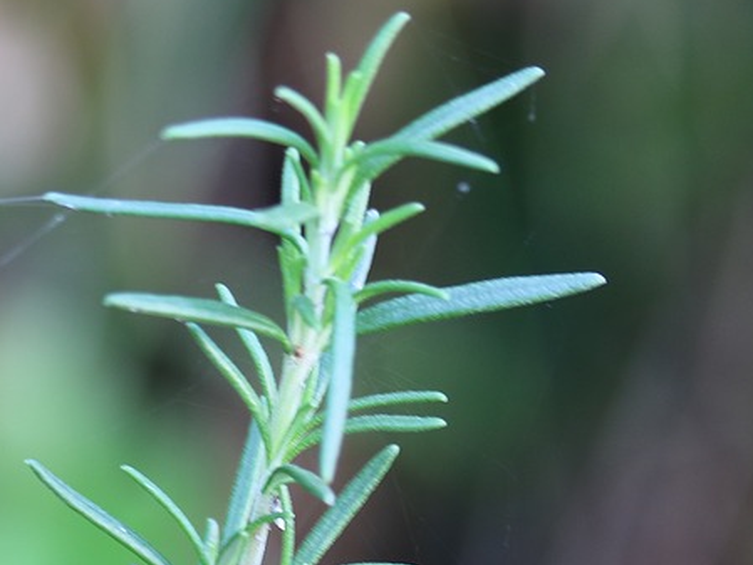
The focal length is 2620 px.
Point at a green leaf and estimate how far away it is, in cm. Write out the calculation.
Pixel: (183, 212)
Edges: (42, 196), (304, 218)
Apparent size = √((304 − 42)² + (218 − 196)²) = 263 px
True size ≈ 1.9 cm
Depth = focal length × true size / apparent size = 2620 × 1.9 / 263 = 18.9 cm
